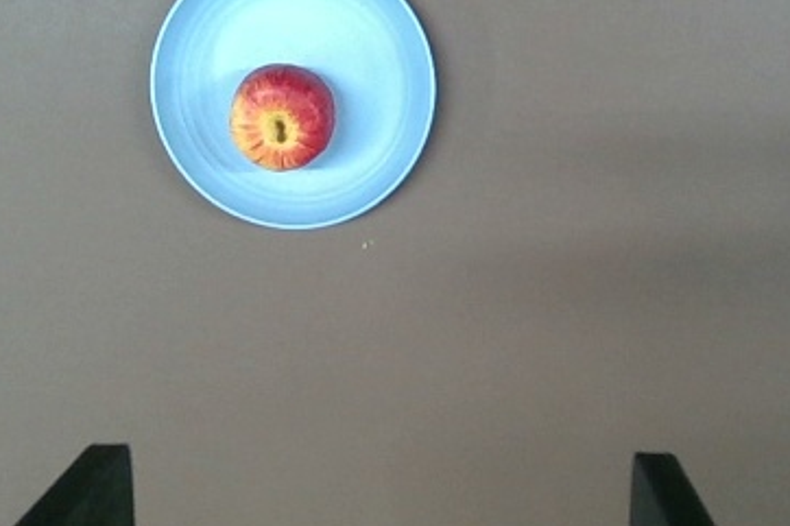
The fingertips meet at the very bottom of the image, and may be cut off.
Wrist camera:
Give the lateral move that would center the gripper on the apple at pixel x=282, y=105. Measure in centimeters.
Left: 9.1 cm
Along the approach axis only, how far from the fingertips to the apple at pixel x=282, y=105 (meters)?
About 0.397 m
